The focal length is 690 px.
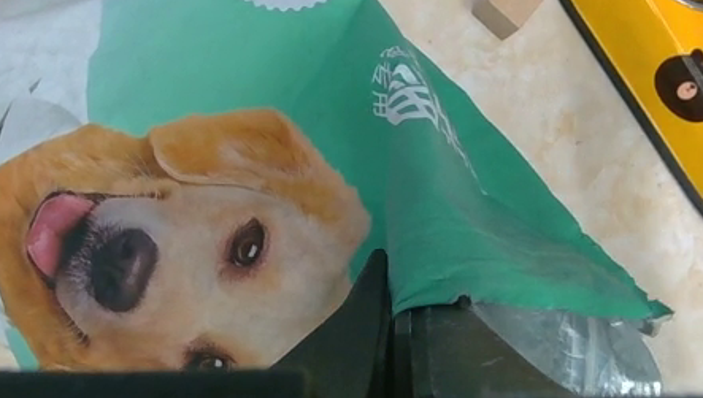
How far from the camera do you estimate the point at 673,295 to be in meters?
0.491

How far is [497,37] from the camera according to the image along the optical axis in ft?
1.563

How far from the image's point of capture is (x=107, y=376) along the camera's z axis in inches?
1.39

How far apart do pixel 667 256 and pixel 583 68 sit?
0.499ft

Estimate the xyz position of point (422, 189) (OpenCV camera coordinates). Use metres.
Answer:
(0.015, -0.002, 0.141)

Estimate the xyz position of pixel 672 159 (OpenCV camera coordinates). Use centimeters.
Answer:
(23.9, -3.0, 49.3)

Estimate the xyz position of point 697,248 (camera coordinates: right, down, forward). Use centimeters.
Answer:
(26.0, 3.7, 49.7)

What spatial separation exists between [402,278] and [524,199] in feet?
0.185

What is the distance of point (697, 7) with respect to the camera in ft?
1.494

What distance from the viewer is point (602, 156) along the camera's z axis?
0.487m

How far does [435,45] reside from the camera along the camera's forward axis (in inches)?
18.43

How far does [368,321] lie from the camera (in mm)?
102

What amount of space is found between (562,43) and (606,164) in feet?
0.308

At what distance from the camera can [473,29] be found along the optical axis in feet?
1.555

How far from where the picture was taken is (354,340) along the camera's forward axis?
9.4cm
